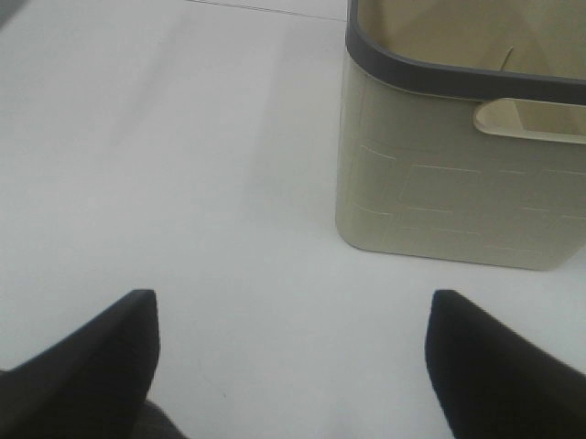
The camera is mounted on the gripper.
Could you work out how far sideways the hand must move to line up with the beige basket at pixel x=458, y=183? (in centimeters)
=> Right: 12.2 centimeters.
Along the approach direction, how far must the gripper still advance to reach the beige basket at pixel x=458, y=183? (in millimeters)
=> 209 millimeters.
